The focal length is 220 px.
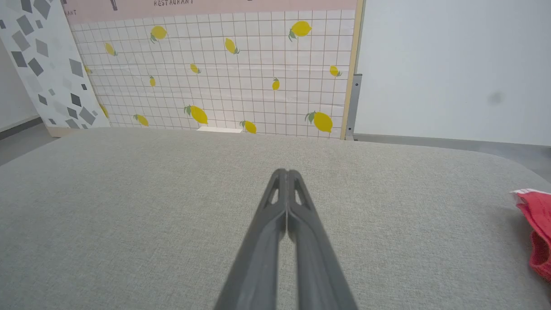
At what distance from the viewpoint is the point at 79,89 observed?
3.794 ft

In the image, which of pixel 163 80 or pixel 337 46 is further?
pixel 163 80

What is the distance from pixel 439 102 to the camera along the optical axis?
3.115ft

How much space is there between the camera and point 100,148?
0.46m

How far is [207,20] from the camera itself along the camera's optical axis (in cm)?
85.3

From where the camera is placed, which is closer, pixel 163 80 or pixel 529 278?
pixel 529 278

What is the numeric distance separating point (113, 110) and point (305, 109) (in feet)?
3.32

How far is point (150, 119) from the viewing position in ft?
3.80

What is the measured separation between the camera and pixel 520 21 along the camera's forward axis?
2.443ft

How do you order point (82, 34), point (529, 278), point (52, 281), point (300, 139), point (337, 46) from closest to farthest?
point (529, 278) < point (52, 281) < point (300, 139) < point (337, 46) < point (82, 34)

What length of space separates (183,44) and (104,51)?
415 millimetres

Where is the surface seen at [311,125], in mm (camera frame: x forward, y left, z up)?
(971, -159, 127)

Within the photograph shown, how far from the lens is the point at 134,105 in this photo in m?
1.13

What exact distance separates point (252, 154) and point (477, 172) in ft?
1.24

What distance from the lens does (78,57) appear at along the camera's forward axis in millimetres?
1052

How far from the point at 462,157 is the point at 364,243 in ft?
1.01

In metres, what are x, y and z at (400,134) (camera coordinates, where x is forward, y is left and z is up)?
(1.061, -0.601, 0.099)
